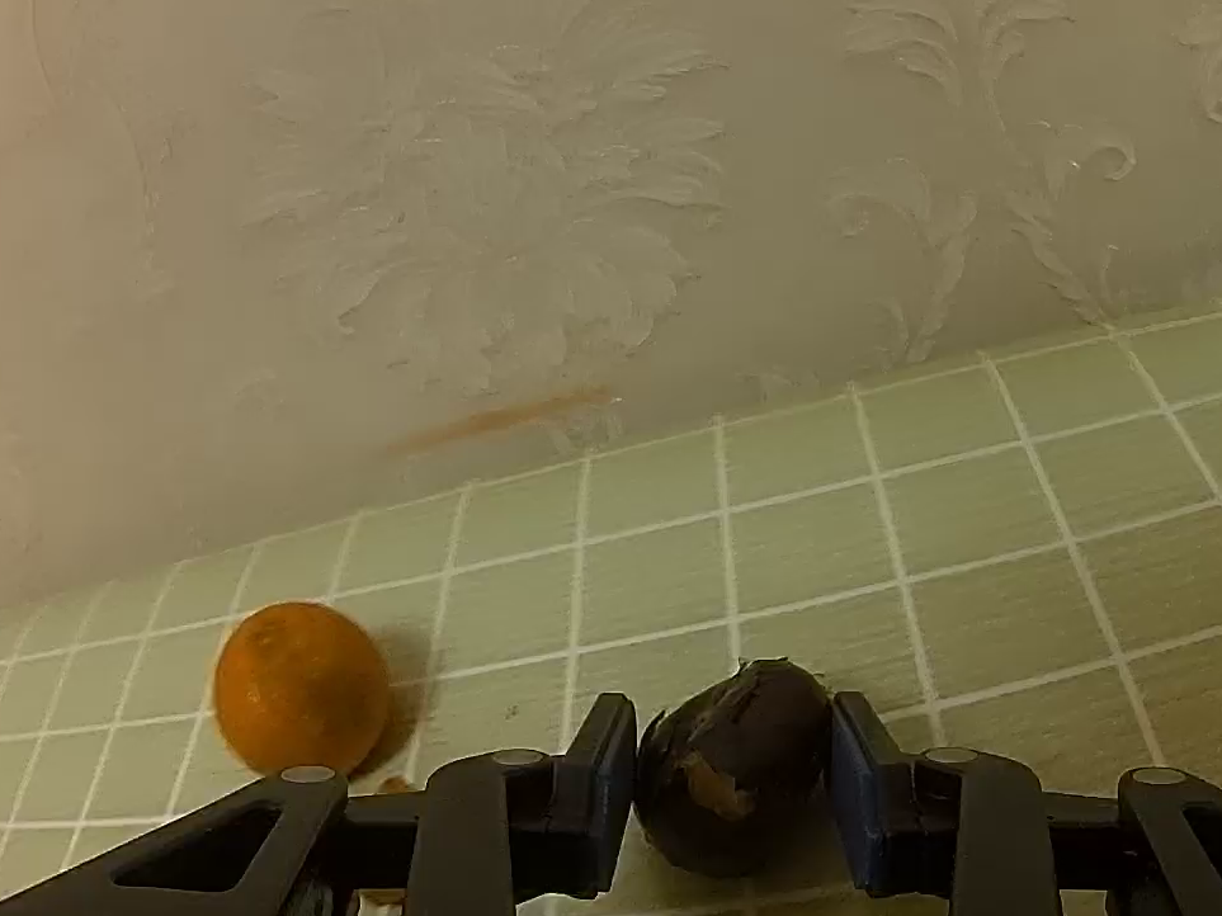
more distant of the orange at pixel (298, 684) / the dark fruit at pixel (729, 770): the orange
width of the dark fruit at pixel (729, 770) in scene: 25 mm
